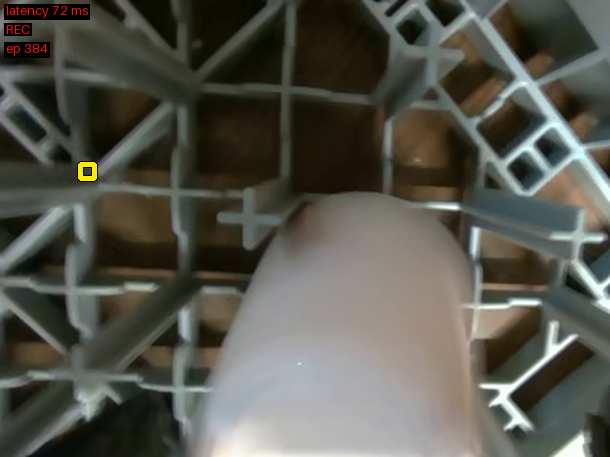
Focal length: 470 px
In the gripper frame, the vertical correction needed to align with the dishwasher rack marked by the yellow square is 29 mm up.
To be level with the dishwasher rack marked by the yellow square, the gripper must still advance 93 mm.
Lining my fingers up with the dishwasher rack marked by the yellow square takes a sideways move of 103 mm to the left.
